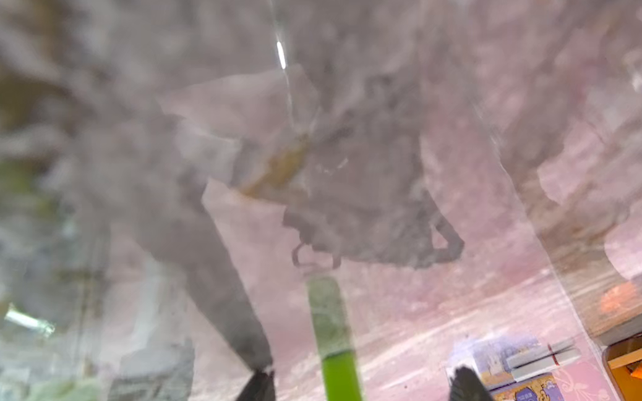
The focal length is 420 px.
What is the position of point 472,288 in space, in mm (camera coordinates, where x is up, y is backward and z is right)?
(-17, -87, 32)

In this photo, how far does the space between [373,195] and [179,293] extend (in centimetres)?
2.6

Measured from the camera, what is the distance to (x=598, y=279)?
116 mm

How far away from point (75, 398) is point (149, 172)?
0.064 metres

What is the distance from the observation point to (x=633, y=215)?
71 mm

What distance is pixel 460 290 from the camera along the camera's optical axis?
8.5 centimetres

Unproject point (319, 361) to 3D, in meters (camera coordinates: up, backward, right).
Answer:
(-0.036, -0.107, 0.000)

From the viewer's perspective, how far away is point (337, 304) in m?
0.071

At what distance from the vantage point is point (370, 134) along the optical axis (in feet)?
0.110

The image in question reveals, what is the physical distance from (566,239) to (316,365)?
67 millimetres

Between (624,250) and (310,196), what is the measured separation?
9.2cm

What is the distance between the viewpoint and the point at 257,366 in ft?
0.311

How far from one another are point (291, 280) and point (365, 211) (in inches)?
0.68

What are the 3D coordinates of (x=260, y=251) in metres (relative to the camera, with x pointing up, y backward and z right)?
(-0.005, -0.047, -0.006)

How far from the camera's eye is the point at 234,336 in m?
0.072

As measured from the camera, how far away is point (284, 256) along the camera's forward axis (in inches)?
1.98

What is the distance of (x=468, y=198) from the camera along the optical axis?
4.8 cm
